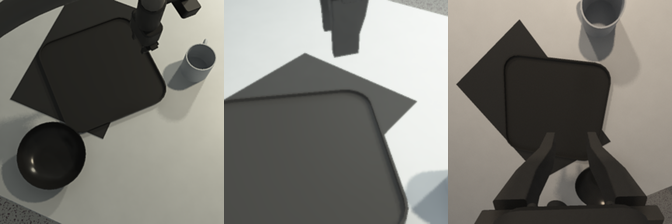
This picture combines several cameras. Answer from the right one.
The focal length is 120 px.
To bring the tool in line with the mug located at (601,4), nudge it right.
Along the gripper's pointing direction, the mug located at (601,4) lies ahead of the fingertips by 0.244 m.
